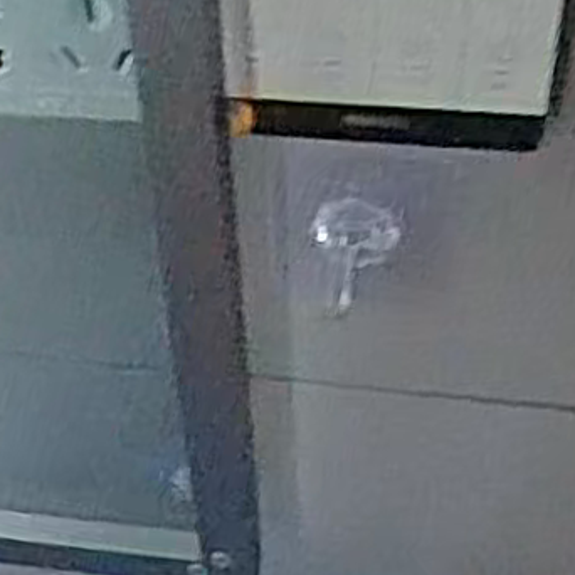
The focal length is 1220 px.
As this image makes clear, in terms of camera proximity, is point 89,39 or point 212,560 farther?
point 212,560

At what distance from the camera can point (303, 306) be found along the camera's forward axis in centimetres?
38.9

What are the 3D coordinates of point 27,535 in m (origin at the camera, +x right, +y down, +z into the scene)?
(-0.097, 0.092, 0.445)

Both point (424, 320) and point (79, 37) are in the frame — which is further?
point (424, 320)

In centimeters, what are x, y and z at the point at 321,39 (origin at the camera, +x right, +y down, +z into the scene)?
(0.8, -6.1, 30.5)

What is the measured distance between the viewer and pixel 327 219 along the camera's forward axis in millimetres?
358

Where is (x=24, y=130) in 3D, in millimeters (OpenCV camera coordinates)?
(-76, -45, 349)

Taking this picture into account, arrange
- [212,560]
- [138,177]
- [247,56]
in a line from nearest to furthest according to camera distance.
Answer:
[247,56] → [138,177] → [212,560]

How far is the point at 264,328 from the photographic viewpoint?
15.66 inches

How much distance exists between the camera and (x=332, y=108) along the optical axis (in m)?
0.319

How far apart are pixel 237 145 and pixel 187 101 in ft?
0.062

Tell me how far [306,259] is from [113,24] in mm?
98

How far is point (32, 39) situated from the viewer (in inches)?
12.76

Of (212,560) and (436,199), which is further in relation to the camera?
(212,560)

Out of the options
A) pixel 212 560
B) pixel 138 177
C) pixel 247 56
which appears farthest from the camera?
pixel 212 560

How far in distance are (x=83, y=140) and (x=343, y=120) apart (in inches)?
3.08

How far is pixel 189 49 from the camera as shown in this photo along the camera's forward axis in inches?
12.38

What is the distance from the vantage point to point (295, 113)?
1.056 feet

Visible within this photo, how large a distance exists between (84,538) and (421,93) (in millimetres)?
222

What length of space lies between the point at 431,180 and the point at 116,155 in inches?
3.53

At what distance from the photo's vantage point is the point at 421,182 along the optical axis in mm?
336

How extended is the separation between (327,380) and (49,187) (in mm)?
114

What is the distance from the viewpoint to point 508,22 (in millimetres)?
294
